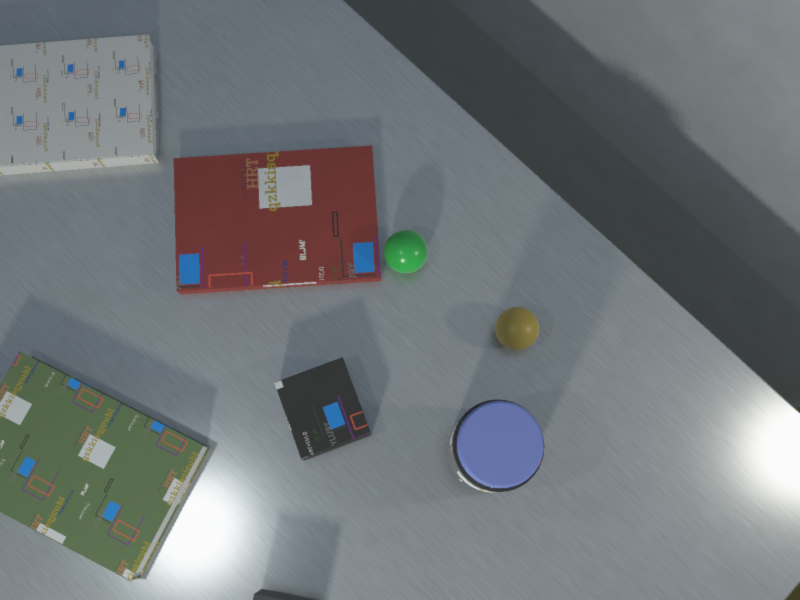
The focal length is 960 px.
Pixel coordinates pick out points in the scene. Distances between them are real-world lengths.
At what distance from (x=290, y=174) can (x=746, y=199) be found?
52.7 cm

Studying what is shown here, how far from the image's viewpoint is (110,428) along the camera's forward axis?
907 mm

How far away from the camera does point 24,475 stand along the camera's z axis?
0.898 m

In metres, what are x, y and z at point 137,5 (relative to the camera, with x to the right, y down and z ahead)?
(-0.284, -0.318, 1.034)

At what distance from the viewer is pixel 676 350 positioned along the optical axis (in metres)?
0.957

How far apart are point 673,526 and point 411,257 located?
1.190ft

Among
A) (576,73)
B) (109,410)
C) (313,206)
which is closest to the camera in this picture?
(109,410)

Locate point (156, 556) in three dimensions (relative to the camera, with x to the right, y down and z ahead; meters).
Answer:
(-0.233, 0.246, 0.915)

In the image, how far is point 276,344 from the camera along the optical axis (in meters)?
0.958

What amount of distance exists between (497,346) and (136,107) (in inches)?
17.45

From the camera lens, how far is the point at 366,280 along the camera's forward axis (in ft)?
3.163

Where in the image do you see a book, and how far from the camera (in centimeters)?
[275,220], 96.7 centimeters

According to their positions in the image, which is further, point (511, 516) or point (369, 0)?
point (369, 0)

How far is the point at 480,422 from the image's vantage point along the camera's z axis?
0.827 m

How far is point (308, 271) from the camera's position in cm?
95.6

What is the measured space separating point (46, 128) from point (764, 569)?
2.737ft

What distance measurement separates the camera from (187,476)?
910mm

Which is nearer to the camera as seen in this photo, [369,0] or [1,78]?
[1,78]
